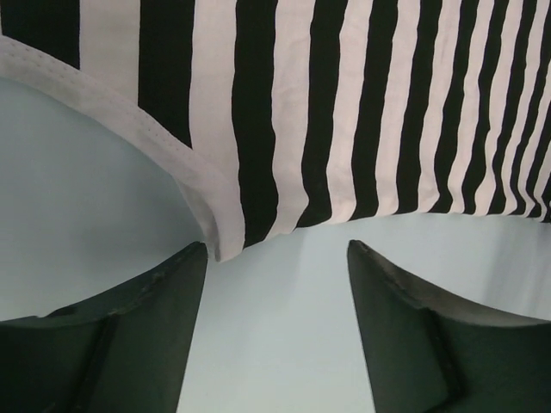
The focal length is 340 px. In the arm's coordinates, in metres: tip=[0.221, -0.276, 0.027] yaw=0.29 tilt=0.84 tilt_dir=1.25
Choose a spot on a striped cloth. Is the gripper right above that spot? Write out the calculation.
Striped cloth: pixel (324, 111)
Going straight down, the gripper lands at: (259, 237)
Gap right in the image: about 0.040 m
Gap up in the image: about 0.059 m
Image right, in the arm's axes = (cos(yaw), sin(yaw)) = (cos(0.29), sin(0.29)) = (0.958, 0.286)
Image up, in the arm's axes = (-sin(yaw), cos(yaw)) = (-0.286, 0.958)
Move = gap right * image right + gap up * image up = 0.040 * (0.958, 0.286) + 0.059 * (-0.286, 0.958) = (0.021, 0.068) m
Goal = tip + move = (0.221, -0.276) + (0.021, 0.068) = (0.242, -0.208) m
Length of the move = sqrt(0.021^2 + 0.068^2) = 0.071 m
Lined up (within 0.02 m)? 0.071 >= 0.02, so no
